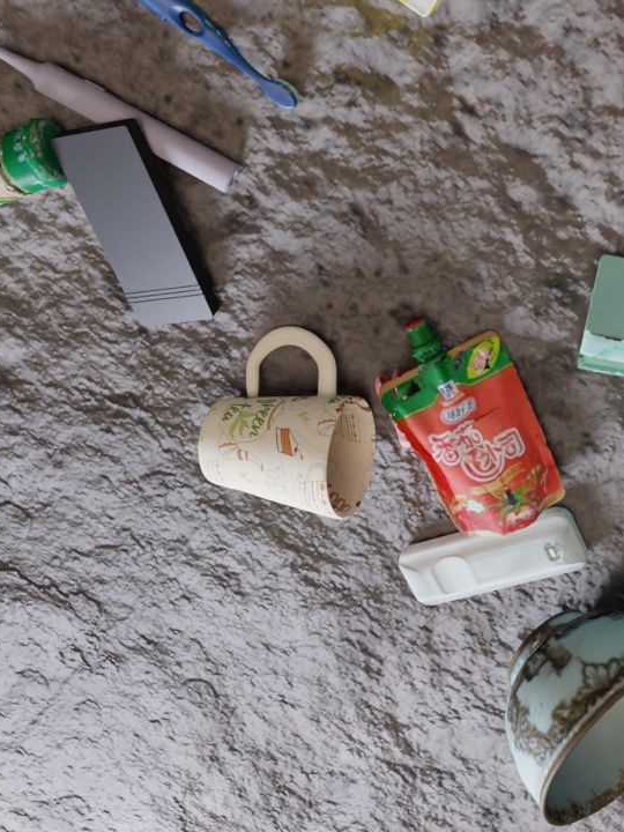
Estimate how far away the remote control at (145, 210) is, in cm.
66.5
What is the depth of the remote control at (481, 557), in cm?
74.9
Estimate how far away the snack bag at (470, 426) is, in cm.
69.0
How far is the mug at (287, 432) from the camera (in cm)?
70.2
